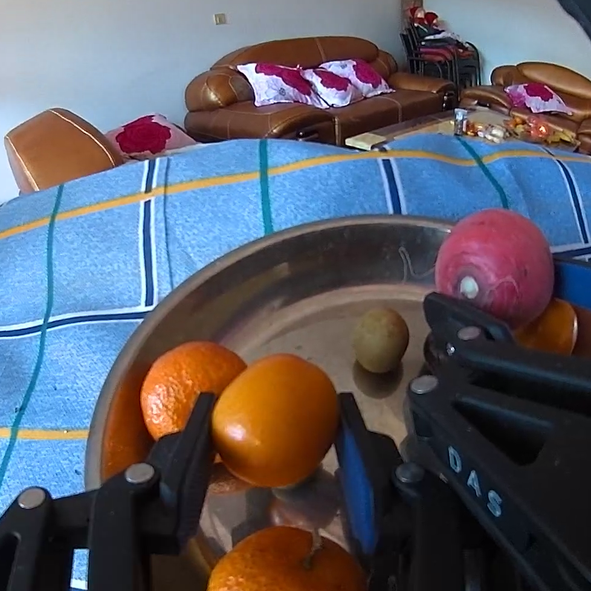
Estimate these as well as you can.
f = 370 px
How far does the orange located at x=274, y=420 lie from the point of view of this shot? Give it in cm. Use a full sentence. Seen from the camera, the orange located at x=274, y=420 lies at a depth of 9 centimetres.
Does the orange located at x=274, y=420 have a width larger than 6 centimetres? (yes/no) no
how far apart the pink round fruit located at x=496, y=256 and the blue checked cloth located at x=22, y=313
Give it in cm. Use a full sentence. The distance of the pink round fruit located at x=496, y=256 from the blue checked cloth located at x=22, y=313 is about 28 centimetres.
